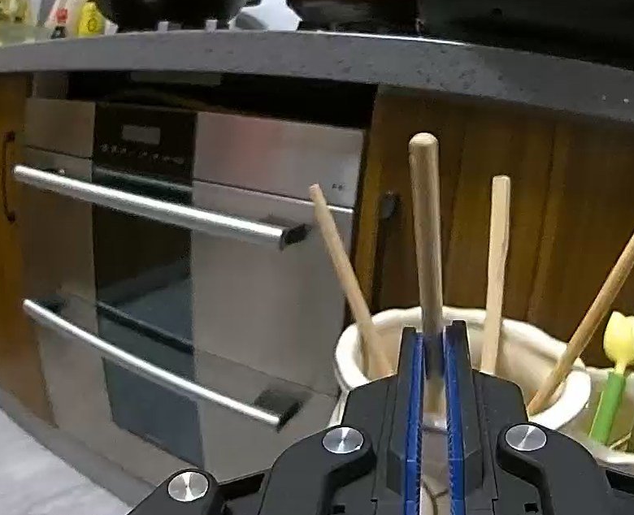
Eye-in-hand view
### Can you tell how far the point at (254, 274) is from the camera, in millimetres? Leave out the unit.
540

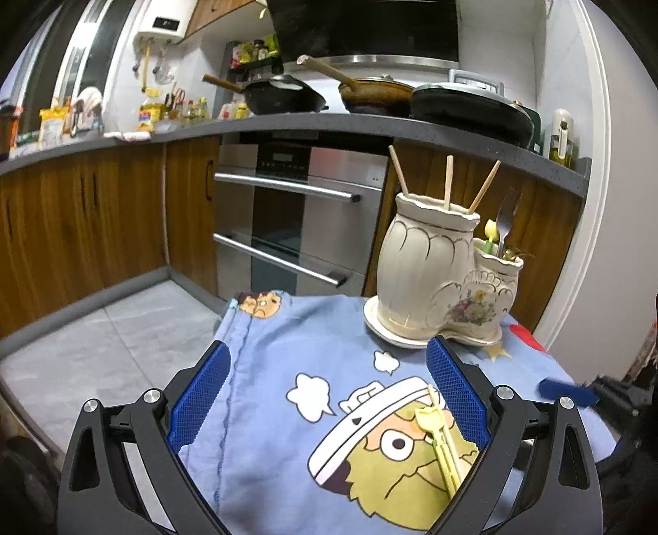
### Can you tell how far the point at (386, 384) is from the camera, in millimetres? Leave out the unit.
210

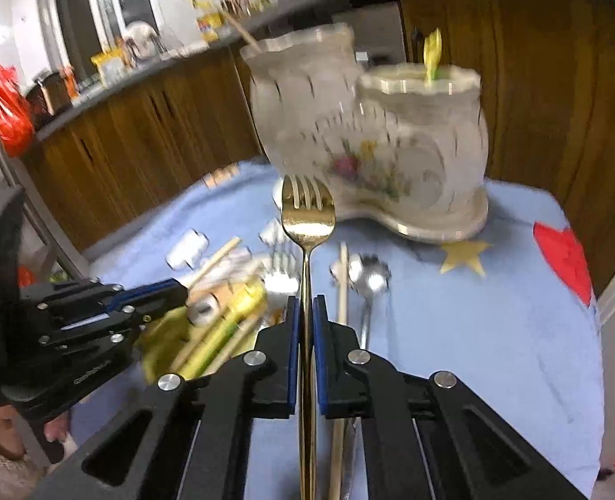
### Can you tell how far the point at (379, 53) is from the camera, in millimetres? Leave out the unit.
404

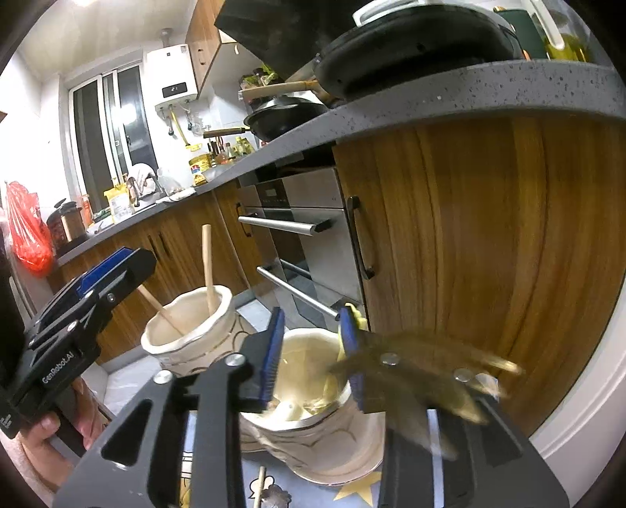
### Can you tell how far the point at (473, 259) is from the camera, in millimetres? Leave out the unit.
243

